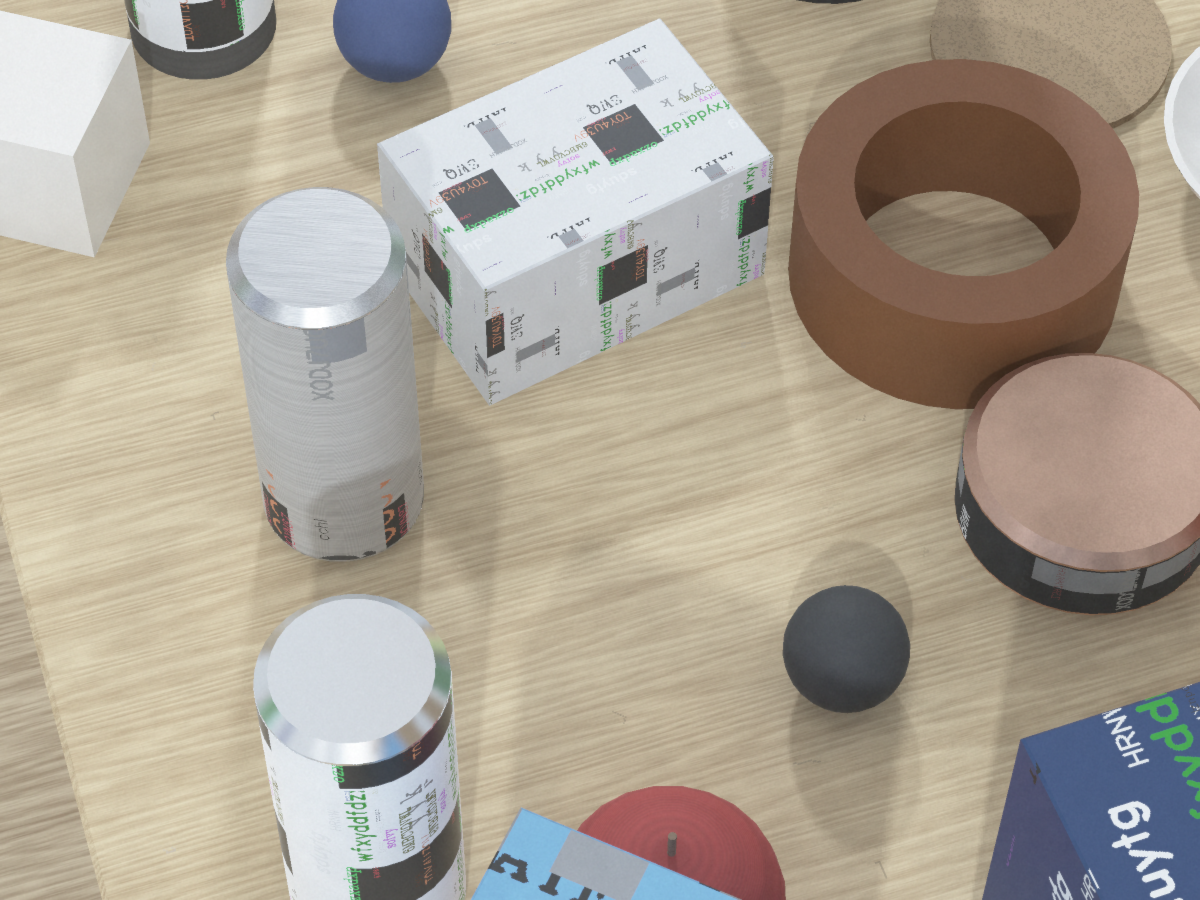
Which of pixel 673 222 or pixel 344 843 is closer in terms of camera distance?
pixel 344 843

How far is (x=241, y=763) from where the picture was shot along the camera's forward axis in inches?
37.26

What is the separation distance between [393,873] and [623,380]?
0.778 feet

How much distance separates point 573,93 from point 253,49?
0.150m

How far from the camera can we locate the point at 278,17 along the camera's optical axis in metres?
1.126

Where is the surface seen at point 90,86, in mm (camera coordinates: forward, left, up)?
(1033, 174, 124)

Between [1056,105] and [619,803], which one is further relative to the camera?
[1056,105]

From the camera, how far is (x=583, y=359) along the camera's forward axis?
1.034 metres

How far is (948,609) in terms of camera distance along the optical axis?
3.214ft

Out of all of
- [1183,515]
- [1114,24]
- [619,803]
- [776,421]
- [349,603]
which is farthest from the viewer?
[1114,24]

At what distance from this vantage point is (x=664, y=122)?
1012mm

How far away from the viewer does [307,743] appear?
2.623 feet

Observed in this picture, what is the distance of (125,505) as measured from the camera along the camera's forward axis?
1001mm

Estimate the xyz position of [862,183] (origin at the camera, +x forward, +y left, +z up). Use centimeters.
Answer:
(104.7, -9.1, 9.2)

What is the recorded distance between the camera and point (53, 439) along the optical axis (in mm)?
1016

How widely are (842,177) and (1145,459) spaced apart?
14.2 centimetres

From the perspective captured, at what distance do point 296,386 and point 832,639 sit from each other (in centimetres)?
18.1
